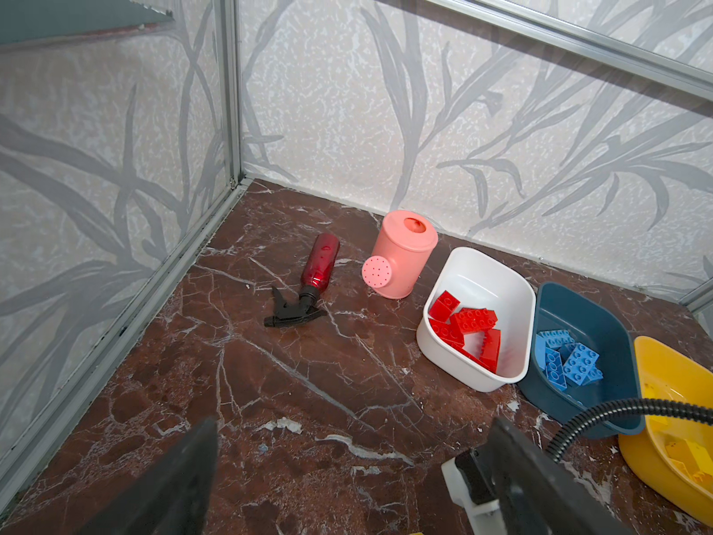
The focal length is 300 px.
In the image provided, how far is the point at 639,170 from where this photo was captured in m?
0.62

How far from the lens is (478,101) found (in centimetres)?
57.7

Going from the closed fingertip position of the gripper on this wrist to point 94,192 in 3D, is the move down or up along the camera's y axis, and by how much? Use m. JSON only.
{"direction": "up", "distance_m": 0.137}

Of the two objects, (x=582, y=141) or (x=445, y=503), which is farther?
(x=582, y=141)

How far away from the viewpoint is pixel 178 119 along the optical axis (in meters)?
0.48

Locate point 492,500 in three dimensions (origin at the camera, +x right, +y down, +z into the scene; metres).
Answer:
(0.095, 0.153, 0.214)

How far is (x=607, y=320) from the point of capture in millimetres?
565

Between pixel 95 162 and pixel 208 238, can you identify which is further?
pixel 208 238

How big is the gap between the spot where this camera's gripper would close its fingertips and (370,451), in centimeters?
32.2

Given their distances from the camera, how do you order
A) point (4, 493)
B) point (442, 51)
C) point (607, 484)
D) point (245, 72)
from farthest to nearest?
1. point (245, 72)
2. point (442, 51)
3. point (607, 484)
4. point (4, 493)

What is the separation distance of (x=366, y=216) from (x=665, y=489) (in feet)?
2.04

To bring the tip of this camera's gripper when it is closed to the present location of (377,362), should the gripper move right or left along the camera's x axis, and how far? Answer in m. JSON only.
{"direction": "right", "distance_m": 0.033}

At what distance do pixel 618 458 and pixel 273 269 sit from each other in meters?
0.60

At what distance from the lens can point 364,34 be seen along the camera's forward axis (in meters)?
0.53

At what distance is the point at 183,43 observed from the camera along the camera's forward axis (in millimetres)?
452

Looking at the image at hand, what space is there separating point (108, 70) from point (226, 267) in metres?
0.28

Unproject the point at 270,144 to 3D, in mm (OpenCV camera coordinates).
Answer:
(-196, -261, 677)

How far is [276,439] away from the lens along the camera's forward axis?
355 millimetres

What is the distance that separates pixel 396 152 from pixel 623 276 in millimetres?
672

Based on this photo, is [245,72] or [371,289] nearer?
[371,289]

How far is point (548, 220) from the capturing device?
2.353ft

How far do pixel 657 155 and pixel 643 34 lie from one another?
0.23 meters

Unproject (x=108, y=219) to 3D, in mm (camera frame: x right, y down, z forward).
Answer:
(-332, -60, 393)

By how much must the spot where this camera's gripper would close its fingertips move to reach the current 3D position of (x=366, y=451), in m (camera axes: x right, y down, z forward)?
(0.014, 0.162, 0.277)

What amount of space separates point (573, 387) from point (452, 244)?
0.34 metres

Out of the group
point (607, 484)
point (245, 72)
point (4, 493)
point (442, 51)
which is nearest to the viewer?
point (4, 493)

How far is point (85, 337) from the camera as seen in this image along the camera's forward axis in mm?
399
